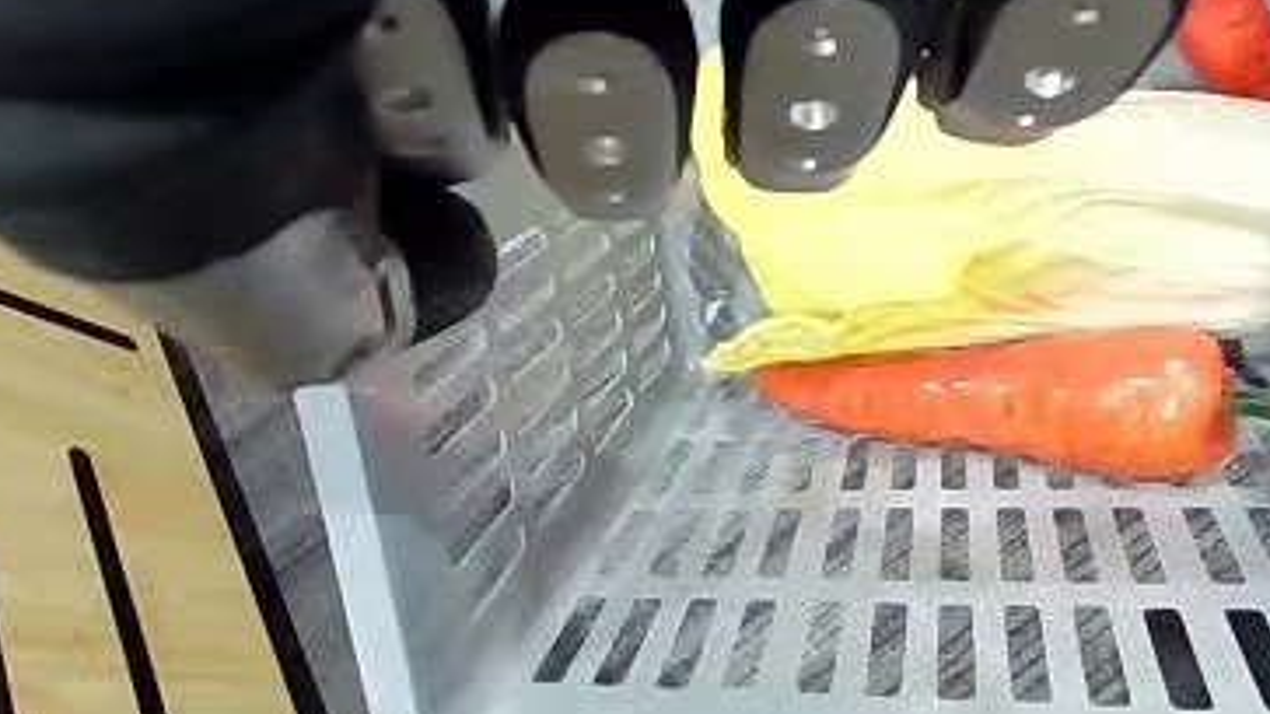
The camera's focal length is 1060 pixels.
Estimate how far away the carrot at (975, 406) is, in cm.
29.5
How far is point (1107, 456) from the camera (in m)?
0.293
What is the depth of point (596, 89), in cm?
9.2
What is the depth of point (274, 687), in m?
0.817
